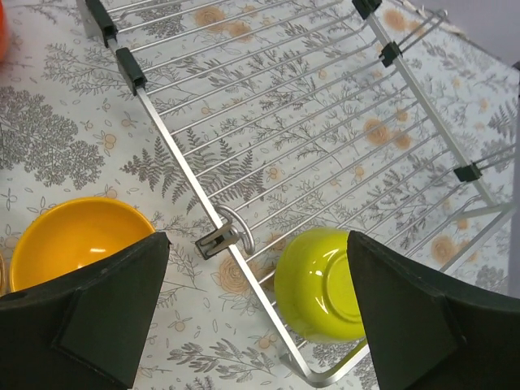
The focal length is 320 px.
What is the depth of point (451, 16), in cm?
53.0
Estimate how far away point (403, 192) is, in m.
0.422
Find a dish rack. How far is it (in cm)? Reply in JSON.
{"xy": [291, 146], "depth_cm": 39.1}
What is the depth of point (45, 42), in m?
0.338
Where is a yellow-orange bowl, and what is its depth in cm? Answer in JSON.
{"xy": [82, 231], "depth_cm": 27.9}
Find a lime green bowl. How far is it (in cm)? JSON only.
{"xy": [317, 302], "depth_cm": 26.1}
